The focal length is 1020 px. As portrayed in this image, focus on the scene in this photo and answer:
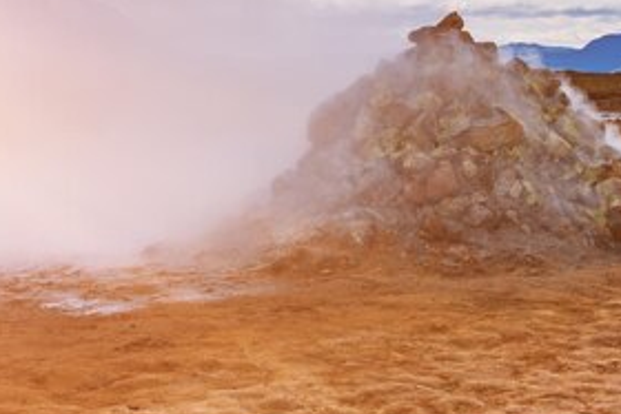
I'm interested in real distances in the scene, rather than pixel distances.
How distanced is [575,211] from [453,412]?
23.4 ft

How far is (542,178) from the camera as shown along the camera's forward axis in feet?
47.4

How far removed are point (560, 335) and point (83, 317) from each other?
4.97 meters

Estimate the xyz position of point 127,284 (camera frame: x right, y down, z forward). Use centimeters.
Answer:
(-227, 95, 1272)

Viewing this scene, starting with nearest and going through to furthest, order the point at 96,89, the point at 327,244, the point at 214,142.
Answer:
1. the point at 327,244
2. the point at 214,142
3. the point at 96,89

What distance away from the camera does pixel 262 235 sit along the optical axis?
1409cm

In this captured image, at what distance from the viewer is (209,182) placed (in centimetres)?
1800

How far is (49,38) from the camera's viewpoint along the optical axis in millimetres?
36951

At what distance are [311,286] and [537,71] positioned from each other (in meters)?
6.60

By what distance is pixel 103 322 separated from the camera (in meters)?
10.8

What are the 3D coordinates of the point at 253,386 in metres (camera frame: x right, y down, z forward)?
(-0.46, 1.45, 8.40)

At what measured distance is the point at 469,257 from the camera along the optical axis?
43.1 feet

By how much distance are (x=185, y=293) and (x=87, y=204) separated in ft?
21.7

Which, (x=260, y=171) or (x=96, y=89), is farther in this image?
(x=96, y=89)

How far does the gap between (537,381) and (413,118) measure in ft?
23.0

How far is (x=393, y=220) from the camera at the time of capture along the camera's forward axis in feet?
45.3

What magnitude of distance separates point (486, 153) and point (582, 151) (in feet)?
6.48

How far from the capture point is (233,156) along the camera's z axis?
61.7ft

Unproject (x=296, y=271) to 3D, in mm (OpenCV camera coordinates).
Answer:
(-184, 807, 13026)

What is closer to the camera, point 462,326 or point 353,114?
point 462,326

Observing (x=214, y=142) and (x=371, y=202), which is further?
(x=214, y=142)

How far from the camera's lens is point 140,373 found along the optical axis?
8.81m

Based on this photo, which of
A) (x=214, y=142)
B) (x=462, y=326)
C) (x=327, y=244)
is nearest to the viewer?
(x=462, y=326)
